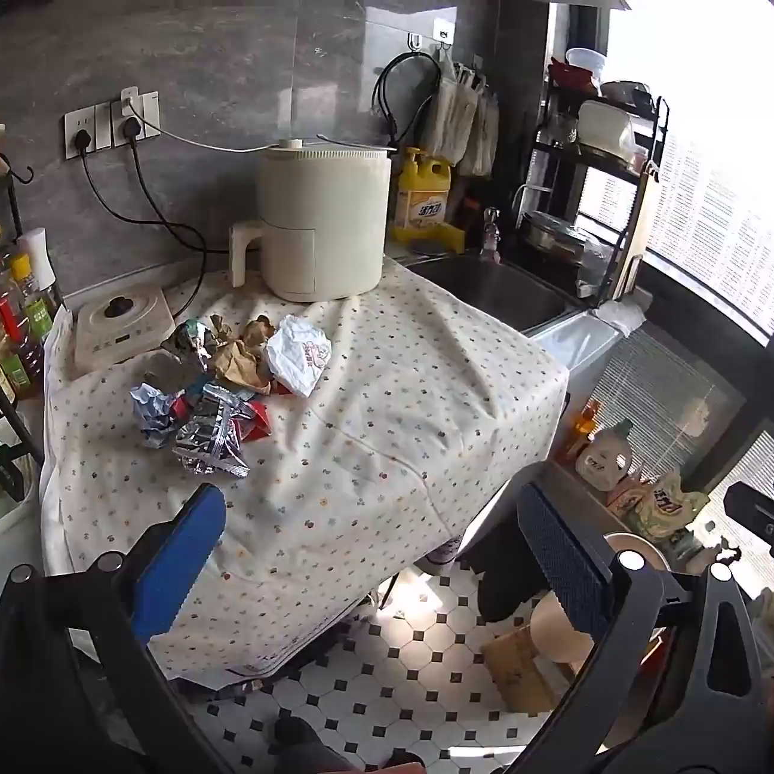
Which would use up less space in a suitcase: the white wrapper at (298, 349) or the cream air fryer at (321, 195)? the white wrapper
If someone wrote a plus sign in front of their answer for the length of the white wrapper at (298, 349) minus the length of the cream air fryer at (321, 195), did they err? yes
